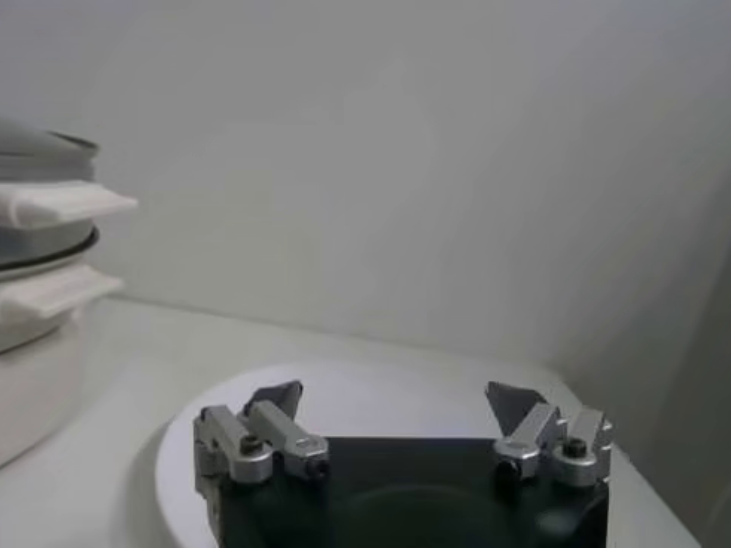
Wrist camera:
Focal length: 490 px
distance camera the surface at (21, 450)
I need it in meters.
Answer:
It's 0.34 meters away.
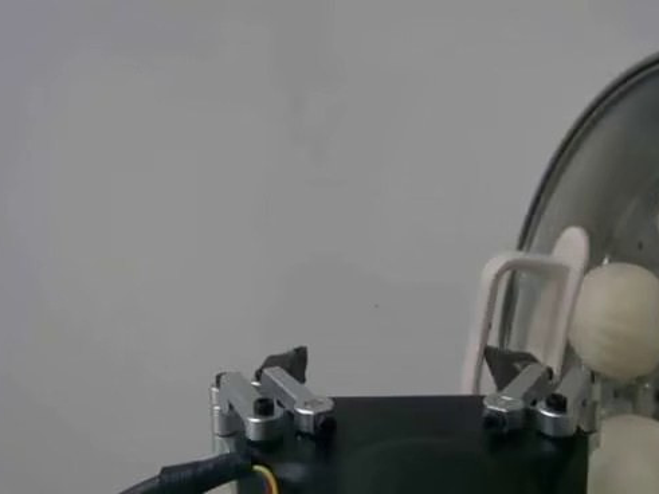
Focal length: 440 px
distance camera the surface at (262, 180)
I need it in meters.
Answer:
It's 0.56 meters away.
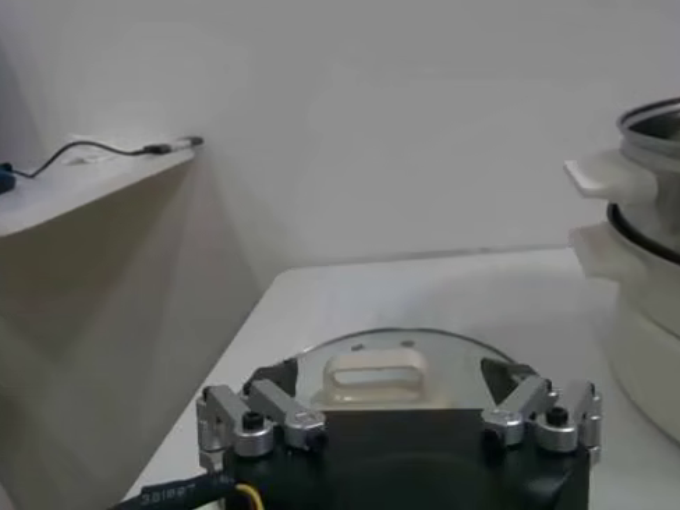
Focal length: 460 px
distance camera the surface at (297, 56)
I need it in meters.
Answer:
It's 0.62 meters away.
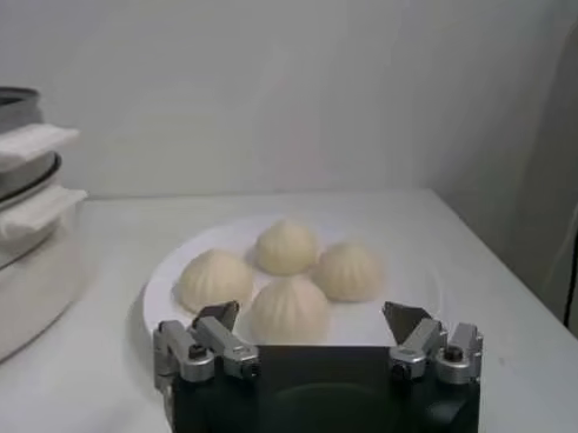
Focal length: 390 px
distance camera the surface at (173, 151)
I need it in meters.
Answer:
It's 0.66 meters away.
